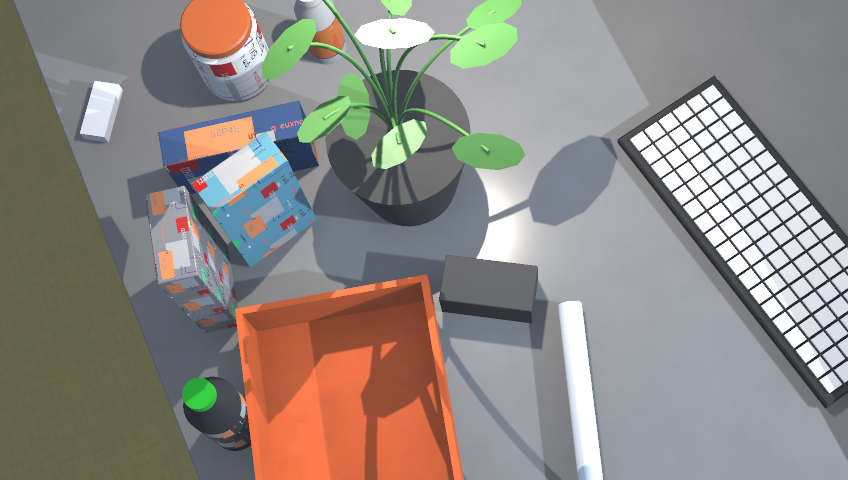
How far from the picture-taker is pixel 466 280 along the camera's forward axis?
4.646 feet

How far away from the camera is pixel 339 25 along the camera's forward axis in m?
1.515

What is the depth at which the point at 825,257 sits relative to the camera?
142.5 cm

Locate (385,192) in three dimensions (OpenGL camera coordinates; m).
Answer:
(-0.038, 0.047, -1.365)

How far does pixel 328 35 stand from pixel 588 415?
0.498 m

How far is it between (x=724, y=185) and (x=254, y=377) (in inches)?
21.13

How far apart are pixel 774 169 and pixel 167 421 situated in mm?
1265

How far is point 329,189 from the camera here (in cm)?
151.4

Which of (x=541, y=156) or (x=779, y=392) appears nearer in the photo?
(x=779, y=392)

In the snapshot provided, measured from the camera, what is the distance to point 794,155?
4.856 ft

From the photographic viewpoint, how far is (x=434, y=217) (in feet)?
4.863

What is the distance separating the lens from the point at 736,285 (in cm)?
142.7

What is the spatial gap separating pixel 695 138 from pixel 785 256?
160mm

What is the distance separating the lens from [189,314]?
1.401 metres

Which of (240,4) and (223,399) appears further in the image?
(240,4)

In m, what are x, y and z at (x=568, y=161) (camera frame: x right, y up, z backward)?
(0.159, 0.086, -1.500)

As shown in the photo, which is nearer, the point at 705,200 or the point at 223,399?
the point at 223,399
